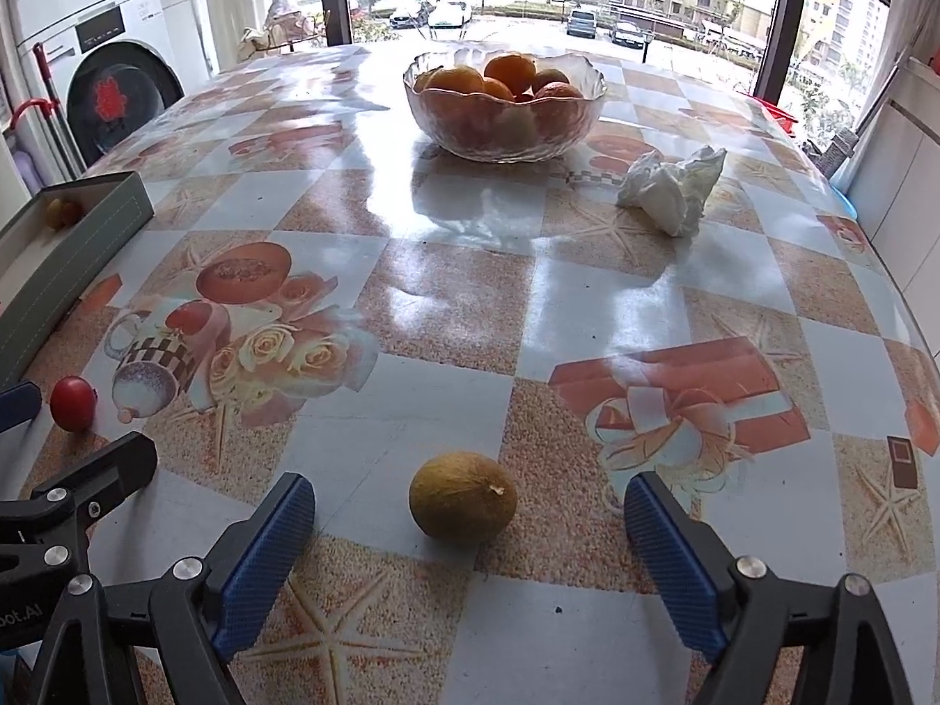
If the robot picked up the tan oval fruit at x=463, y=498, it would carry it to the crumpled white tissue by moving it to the right in the frame.
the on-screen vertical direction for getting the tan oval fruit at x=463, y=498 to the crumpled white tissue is up
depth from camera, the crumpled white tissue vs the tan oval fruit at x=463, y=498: farther
